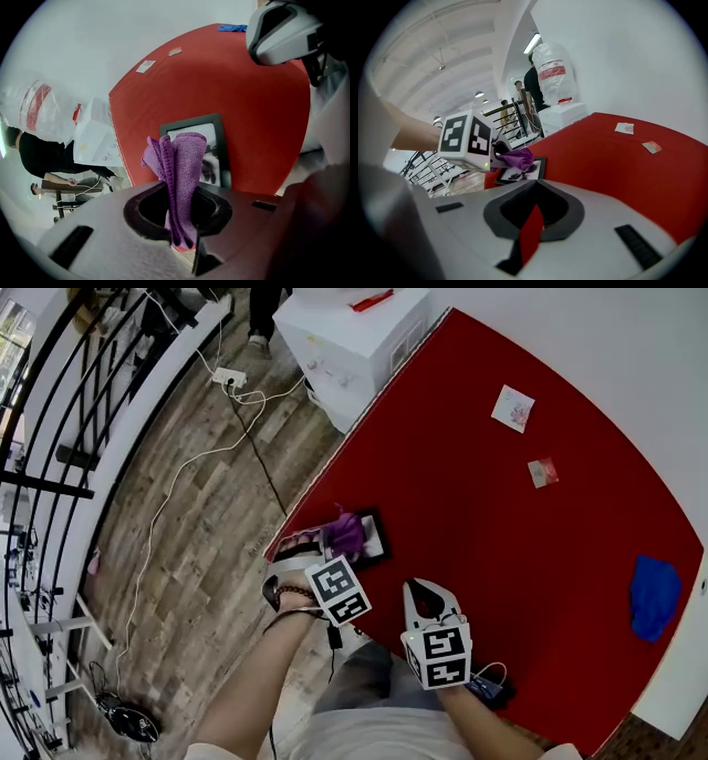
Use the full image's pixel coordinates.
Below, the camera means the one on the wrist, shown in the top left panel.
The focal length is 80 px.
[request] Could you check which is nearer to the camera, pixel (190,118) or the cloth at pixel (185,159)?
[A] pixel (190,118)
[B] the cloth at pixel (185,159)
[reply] B
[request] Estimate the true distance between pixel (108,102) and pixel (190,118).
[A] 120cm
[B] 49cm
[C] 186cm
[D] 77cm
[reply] B
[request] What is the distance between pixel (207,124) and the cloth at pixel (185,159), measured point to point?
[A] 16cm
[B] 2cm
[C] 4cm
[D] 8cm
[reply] D
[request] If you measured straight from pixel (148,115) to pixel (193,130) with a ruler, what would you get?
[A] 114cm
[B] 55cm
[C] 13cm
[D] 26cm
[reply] C
